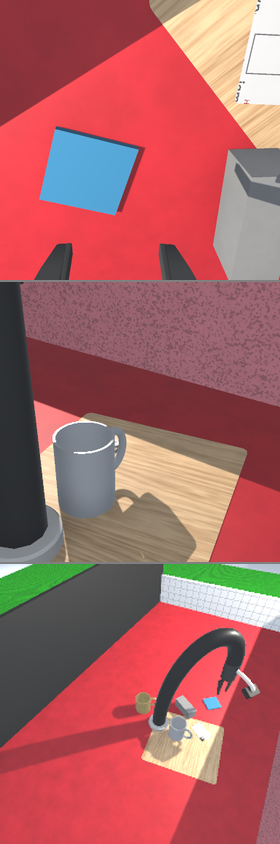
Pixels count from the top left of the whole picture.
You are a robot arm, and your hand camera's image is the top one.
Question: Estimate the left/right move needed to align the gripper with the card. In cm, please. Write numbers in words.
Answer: Twelve centimetres to the right

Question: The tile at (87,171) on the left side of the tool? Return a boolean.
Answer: True

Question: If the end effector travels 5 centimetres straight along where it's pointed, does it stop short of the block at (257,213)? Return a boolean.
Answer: True

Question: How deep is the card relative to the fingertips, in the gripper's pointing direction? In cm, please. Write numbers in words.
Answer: Thirteen centimetres

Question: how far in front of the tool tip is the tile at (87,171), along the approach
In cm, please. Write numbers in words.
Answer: Twelve centimetres

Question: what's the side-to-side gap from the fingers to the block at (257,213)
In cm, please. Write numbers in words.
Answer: Eleven centimetres to the right

